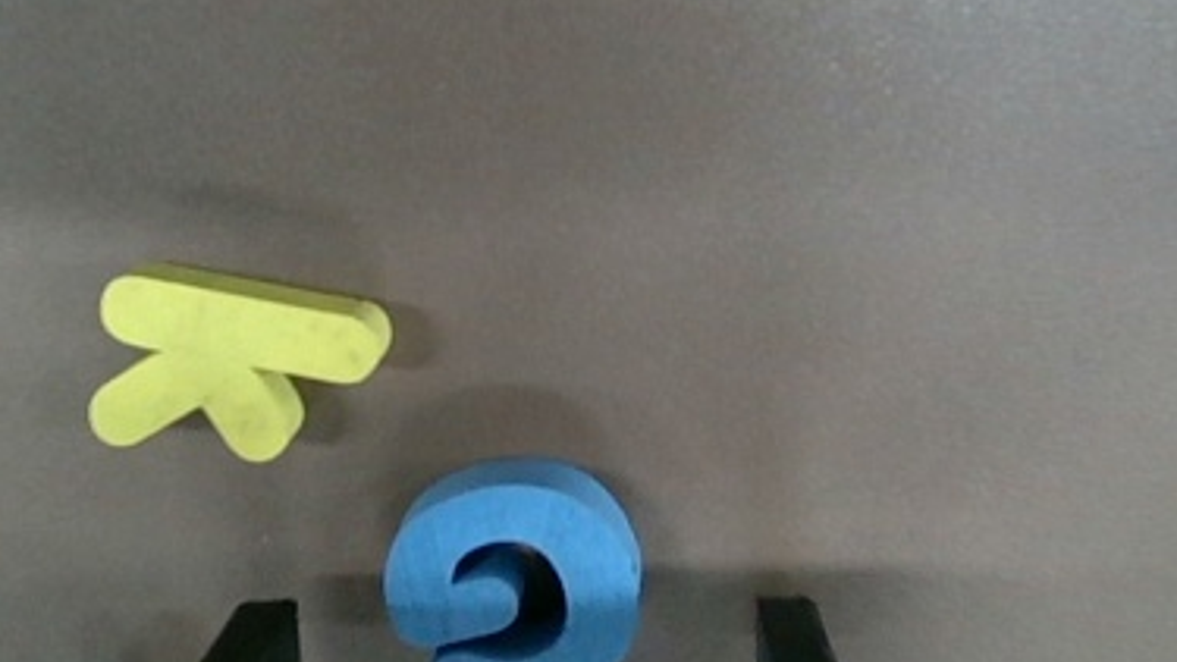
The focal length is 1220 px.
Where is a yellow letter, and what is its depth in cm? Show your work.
Location: (240, 352)
Edges: (231, 451), (252, 279)
Span in pixels = √((252 − 231)² + (451 − 279)²) = 173 px
Real span ≈ 2.1 cm
Distance = focal length × real span / span in pixels = 1220 × 2.1 / 173 = 14.8 cm
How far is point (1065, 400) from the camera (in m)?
0.150
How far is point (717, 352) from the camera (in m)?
0.150
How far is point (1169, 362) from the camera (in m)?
0.149
